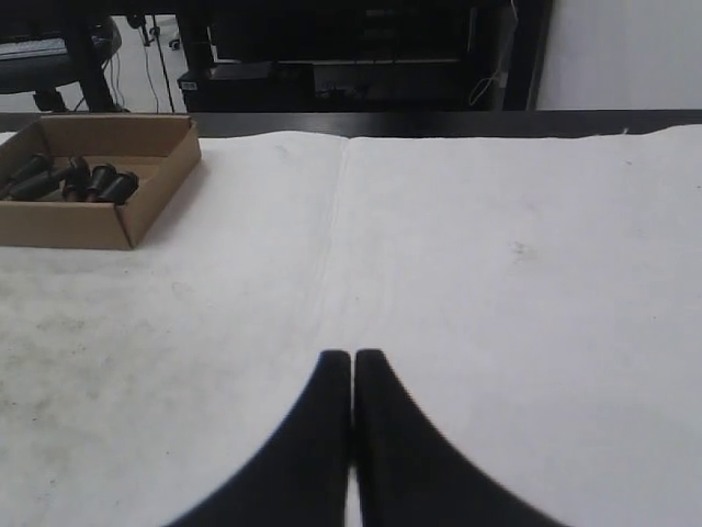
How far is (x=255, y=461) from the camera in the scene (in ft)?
0.243

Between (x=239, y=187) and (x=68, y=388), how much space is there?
21.3 centimetres

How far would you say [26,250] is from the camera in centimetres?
40.0

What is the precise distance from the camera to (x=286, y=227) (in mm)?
411

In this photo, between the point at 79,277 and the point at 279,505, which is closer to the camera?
the point at 279,505

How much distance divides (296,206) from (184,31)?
4.660ft

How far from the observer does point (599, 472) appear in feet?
0.812

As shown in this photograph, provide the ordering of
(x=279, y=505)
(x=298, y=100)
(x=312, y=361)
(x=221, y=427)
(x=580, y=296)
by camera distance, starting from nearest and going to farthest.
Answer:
(x=279, y=505) → (x=221, y=427) → (x=312, y=361) → (x=580, y=296) → (x=298, y=100)

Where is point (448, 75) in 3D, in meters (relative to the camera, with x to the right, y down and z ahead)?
(0.381, -0.650, 2.137)

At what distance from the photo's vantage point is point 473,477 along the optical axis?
71 mm

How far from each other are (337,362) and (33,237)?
372 millimetres

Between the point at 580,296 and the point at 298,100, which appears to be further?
the point at 298,100

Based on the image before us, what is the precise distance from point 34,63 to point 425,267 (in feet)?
4.757

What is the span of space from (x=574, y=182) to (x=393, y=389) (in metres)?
0.396

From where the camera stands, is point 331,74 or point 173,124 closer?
point 173,124

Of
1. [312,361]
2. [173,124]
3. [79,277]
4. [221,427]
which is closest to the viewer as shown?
[221,427]

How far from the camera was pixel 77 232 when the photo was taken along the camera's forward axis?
38.9 cm

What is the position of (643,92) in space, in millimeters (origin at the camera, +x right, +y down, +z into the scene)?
(401, -201, 747)

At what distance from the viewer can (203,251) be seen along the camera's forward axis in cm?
39.0

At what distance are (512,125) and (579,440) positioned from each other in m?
0.347

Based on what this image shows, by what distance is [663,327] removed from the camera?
315mm

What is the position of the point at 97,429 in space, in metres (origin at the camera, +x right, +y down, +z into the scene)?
(-0.130, 0.097, 0.276)

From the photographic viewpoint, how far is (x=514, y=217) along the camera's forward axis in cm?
40.8
